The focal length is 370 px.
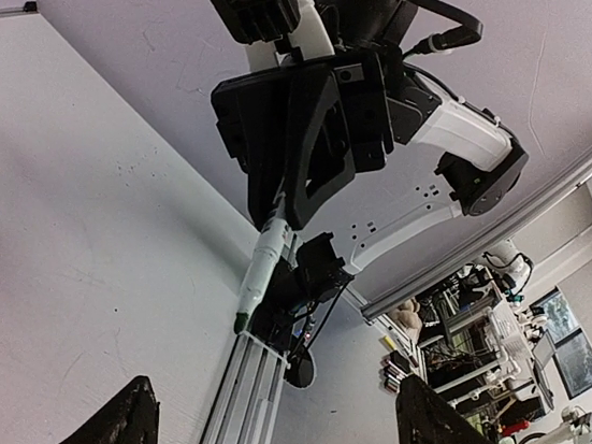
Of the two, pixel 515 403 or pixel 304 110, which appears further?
pixel 515 403

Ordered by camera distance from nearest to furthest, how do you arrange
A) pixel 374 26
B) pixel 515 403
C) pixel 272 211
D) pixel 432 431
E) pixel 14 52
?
pixel 432 431 < pixel 272 211 < pixel 374 26 < pixel 14 52 < pixel 515 403

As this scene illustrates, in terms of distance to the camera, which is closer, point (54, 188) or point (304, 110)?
point (304, 110)

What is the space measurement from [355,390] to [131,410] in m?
0.658

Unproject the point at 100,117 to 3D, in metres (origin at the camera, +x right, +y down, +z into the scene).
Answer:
(-0.336, -0.178, 0.550)

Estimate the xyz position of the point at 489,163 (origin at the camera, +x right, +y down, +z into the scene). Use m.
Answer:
(0.238, -0.069, 0.404)

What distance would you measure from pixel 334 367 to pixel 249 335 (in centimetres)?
21.3

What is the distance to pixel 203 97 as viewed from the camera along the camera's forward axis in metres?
0.657

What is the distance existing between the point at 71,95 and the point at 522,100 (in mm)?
812

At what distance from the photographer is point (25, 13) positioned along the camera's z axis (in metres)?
0.532

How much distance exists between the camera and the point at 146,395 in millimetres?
84

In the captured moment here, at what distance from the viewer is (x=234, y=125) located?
0.592 feet

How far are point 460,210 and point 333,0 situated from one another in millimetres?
354

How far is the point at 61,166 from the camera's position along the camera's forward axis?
0.434 meters

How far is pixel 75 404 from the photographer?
285mm

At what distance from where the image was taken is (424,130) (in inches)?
12.56

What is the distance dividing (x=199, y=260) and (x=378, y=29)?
43.3 centimetres

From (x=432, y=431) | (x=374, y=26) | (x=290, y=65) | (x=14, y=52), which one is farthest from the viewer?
(x=14, y=52)

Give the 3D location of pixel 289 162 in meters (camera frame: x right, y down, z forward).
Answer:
(-0.003, -0.025, 0.151)

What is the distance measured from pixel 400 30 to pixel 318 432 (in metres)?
0.541

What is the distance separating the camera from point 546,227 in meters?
3.453

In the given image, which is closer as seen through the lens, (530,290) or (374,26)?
(374,26)

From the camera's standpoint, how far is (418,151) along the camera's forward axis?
0.655 m
